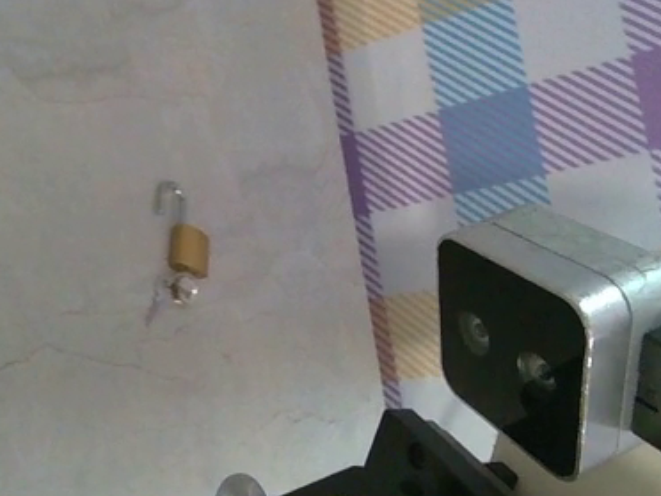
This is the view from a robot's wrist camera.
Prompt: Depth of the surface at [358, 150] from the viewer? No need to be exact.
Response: Around 76 centimeters.

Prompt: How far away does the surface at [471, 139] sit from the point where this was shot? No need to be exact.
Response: Around 71 centimeters.

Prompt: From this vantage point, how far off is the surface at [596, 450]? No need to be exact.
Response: Around 13 centimeters.

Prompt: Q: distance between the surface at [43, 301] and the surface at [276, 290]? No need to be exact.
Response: Around 22 centimeters.

